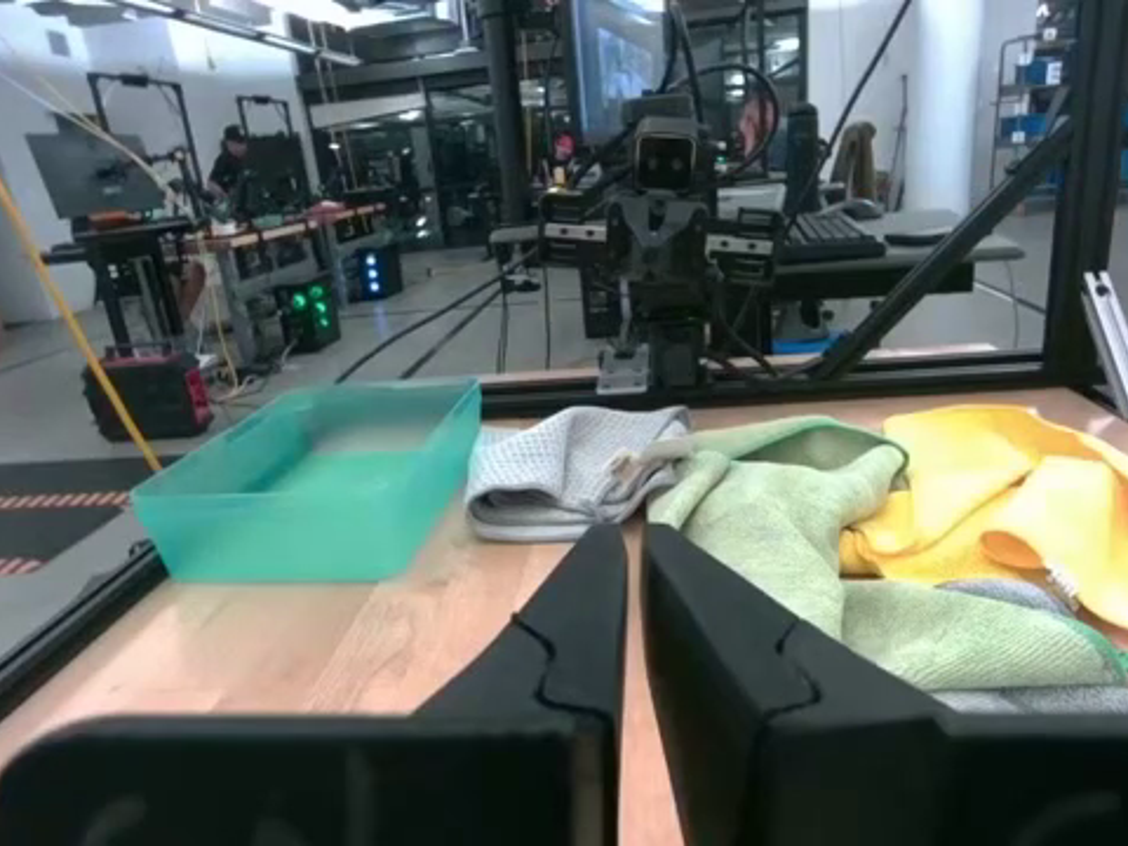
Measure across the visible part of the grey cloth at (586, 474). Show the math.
Real size: about 14.4 cm
Edges: (471, 474), (673, 474)
Size in pixels = 673 - 471 = 202 px
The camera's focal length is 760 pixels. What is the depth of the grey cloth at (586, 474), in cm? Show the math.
Distance from the camera = focal length * real size / size in pixels = 760 * 14.4 / 202 = 54.2 cm
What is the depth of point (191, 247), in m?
4.43
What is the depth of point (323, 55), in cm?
495.8
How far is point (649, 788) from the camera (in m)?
0.31
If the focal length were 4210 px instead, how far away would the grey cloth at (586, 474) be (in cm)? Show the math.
Distance from the camera = focal length * real size / size in pixels = 4210 * 14.4 / 202 = 300.1 cm
